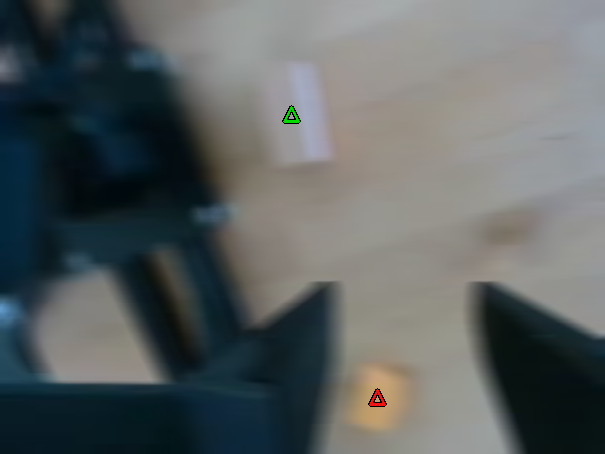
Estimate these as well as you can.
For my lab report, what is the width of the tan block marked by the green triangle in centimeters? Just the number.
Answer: 4
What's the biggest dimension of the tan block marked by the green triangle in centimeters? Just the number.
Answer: 7
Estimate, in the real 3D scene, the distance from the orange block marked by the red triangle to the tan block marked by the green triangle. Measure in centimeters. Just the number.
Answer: 22
